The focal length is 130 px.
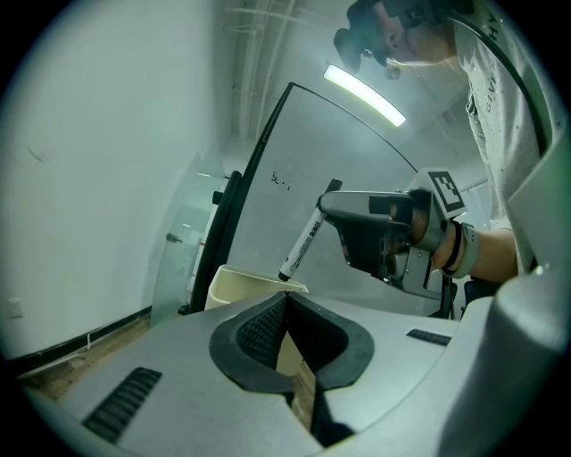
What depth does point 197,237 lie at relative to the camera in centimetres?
209.2

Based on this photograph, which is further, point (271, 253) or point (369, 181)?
point (369, 181)

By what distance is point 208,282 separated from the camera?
7.52 inches

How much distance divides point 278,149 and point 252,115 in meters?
2.825

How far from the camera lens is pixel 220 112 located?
71.13 inches

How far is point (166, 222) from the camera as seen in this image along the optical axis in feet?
4.537

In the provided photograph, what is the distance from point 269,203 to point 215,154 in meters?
2.628

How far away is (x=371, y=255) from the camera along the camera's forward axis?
148 mm

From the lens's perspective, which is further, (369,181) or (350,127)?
(350,127)

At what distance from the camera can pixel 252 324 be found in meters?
0.068

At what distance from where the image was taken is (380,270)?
0.471 ft

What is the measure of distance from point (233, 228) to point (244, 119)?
299.2 cm

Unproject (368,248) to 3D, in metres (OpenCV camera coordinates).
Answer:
(0.100, 0.025, 0.148)

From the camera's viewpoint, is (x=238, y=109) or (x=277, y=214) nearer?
(x=277, y=214)

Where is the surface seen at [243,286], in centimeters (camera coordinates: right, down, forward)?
(-5.7, 8.0, 16.8)

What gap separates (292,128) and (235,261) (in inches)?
15.28

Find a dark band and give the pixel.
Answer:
[456,249]

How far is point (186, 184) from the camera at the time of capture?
161.7 cm
